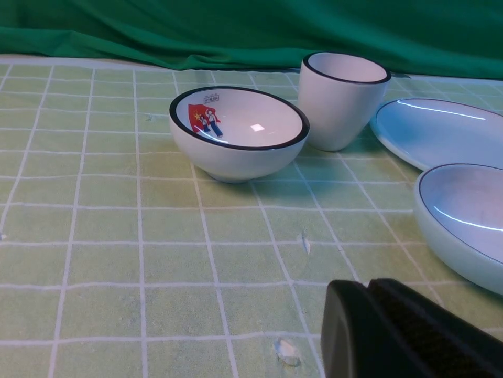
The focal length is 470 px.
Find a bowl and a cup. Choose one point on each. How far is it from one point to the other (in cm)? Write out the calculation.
Bowl: pixel (238, 129), depth ≈ 42.7 cm
Cup: pixel (343, 83), depth ≈ 39.0 cm
Gap in the image plane ≈ 8.8 cm
Depth gap = 42.7 − 39.0 = 3.7 cm
Total distance = √(gap in the image plane² + depth gap²) = √(8.8² + 3.7²) = 9.5 cm
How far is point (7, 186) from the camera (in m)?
0.363
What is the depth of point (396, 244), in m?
0.343
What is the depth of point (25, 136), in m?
0.425
